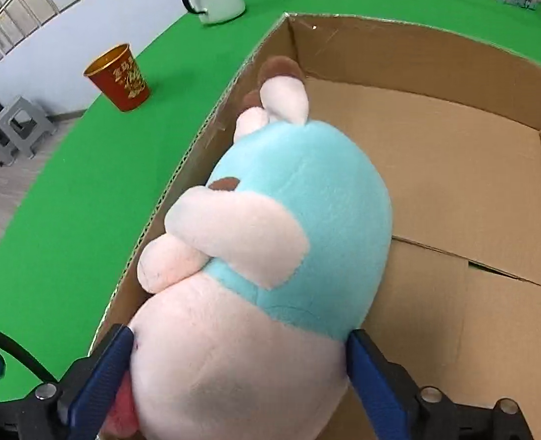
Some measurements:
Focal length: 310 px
Depth estimate for the spot at (376, 408), please. Measure in millimeters.
Answer: 81 mm
Report the depth value at the spot at (324, 49). Measure in millimeters.
Answer: 279 mm
Checking: how far is the spot at (60, 51) from my camera right now in millimeters?
Answer: 1320 mm
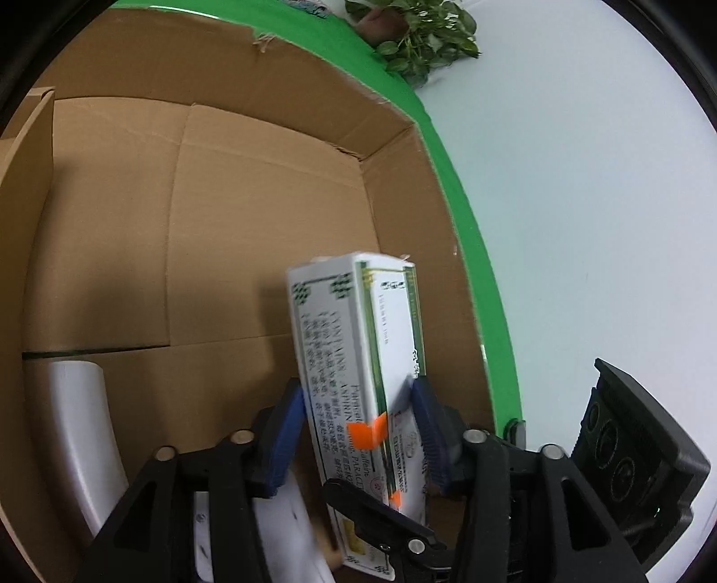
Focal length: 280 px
Depth estimate for the spot at (169, 215), please. Measure in millimeters.
Answer: 125 mm
Report the depth value at the spot at (279, 304). Measure in millimeters.
Answer: 167 mm
Checking: how far is the spot at (338, 94) from my camera right now in millimeters?
Answer: 159 mm
